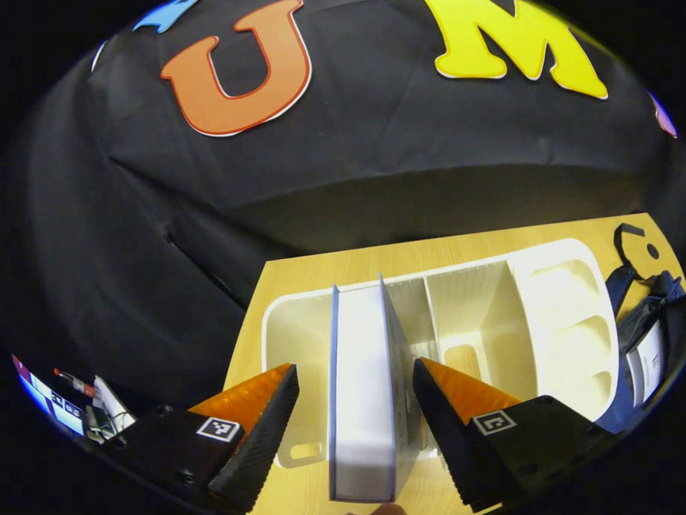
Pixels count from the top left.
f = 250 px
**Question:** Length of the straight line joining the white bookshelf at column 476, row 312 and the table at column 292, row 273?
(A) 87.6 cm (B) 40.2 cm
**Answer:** B

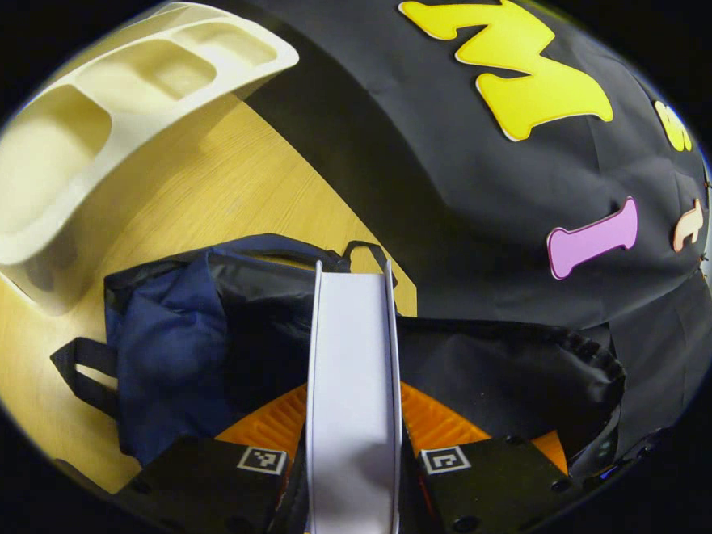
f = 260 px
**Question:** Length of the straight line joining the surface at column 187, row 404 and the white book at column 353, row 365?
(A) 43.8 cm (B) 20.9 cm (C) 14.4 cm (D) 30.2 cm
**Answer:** C

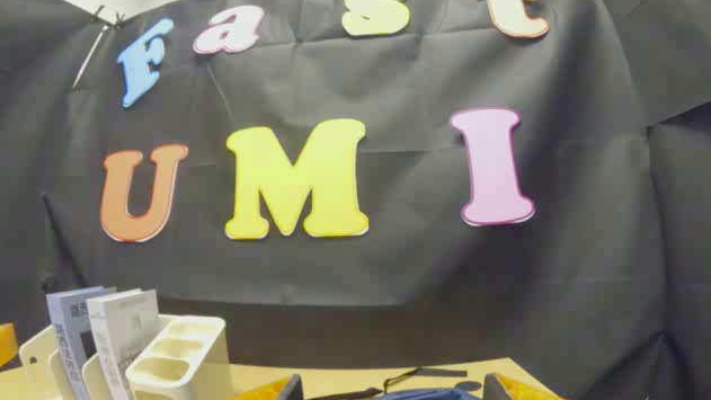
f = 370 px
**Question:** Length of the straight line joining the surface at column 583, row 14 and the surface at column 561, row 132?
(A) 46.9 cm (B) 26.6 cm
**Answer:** A

